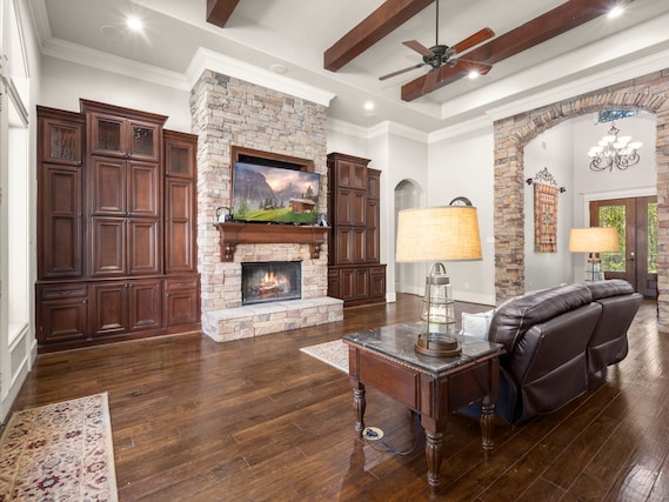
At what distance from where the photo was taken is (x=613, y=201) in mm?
8226

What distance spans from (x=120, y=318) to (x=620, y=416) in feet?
16.6

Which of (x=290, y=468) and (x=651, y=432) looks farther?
(x=651, y=432)

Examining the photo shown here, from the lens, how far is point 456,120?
7.25 meters

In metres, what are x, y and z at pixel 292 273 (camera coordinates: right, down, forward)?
(-0.71, 0.37, 5.62)

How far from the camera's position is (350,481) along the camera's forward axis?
1.79 metres

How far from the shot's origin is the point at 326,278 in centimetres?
585

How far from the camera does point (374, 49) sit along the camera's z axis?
5190 millimetres

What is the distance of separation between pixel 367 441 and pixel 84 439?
1818 mm

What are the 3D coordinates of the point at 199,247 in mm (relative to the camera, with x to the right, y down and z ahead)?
(-1955, -51, 4867)

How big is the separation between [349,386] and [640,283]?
27.7ft

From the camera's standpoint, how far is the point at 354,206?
22.3 ft

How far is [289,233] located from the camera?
5278mm

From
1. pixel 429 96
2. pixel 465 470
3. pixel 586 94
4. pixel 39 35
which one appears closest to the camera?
pixel 465 470

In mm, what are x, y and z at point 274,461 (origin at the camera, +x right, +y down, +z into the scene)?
(-348, 1216, 1956)

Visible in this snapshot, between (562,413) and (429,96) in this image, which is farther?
(429,96)

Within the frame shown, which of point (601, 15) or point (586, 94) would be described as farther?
point (586, 94)

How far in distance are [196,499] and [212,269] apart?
131 inches

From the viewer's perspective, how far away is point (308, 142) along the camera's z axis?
5630 mm

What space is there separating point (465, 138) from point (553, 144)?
7.52 ft

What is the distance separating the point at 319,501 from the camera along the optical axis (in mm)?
1641

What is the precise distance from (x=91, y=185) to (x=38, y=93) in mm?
1241

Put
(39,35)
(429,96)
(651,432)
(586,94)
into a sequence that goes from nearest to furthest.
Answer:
(651,432) → (39,35) → (586,94) → (429,96)
